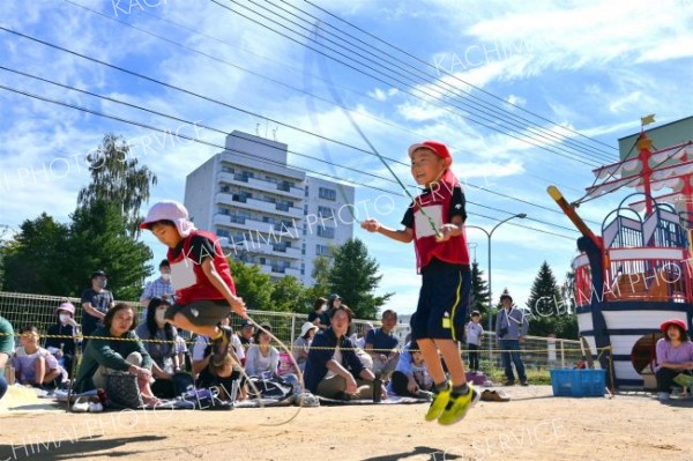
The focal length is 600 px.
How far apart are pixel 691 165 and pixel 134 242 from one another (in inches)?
1294

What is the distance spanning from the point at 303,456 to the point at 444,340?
132cm

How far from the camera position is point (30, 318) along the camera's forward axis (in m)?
11.9

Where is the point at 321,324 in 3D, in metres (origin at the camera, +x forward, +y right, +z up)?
(11.87, -0.49, -1.85)

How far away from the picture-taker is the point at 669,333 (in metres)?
9.95

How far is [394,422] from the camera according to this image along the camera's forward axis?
18.0 ft

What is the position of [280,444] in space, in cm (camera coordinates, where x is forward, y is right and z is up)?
(397, -44, -142)

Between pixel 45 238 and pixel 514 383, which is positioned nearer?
pixel 514 383

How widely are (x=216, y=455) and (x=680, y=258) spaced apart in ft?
40.7

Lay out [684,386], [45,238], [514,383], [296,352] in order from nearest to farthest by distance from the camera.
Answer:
1. [684,386]
2. [296,352]
3. [514,383]
4. [45,238]

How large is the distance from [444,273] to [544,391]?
27.8ft

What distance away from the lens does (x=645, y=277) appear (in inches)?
510

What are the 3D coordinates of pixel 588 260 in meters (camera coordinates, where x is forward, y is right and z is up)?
(13.34, 5.39, -0.67)

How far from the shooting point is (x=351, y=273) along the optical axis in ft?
166

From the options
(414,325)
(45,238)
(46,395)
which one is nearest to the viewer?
(414,325)

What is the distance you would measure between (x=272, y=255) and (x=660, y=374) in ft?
232

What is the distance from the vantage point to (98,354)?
6719mm

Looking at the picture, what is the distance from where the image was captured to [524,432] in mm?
4543

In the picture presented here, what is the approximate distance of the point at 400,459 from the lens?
11.7 ft

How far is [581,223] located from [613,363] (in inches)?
117

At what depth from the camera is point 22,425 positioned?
16.4 ft

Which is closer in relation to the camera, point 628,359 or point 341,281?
point 628,359

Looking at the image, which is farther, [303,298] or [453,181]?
[303,298]
